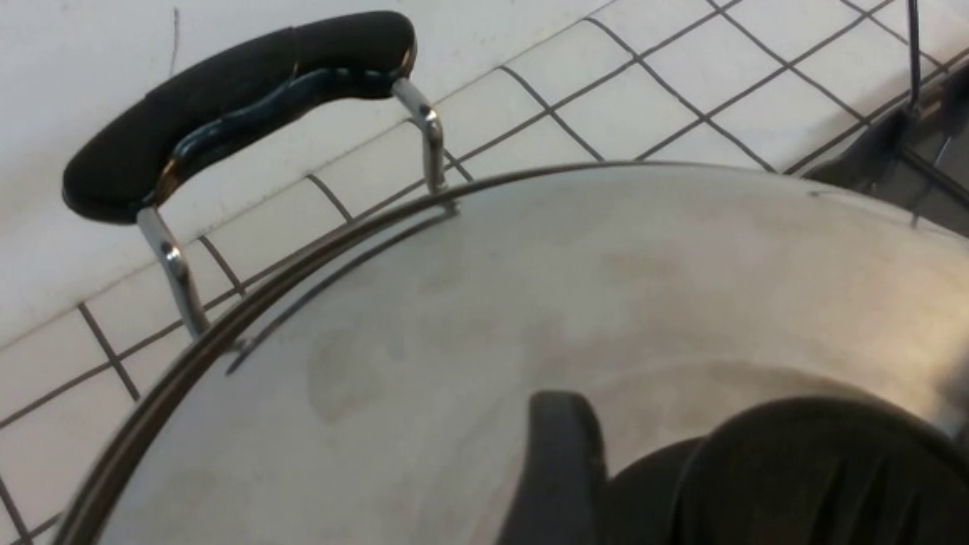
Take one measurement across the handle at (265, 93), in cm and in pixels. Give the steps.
Actual size ≈ 9.3 cm
Edge pixels: (64, 193), (410, 22)
Size in pixels = √((410 − 64)² + (193 − 22)²) = 386 px
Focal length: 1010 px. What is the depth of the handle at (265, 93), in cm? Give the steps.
Depth = focal length × actual size / size in pixels = 1010 × 9.3 / 386 = 24.3 cm
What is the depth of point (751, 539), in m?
0.107
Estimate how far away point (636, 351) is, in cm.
16.2
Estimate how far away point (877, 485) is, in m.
0.089
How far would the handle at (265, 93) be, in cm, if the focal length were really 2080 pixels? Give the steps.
Depth = focal length × actual size / size in pixels = 2080 × 9.3 / 386 = 50.1 cm
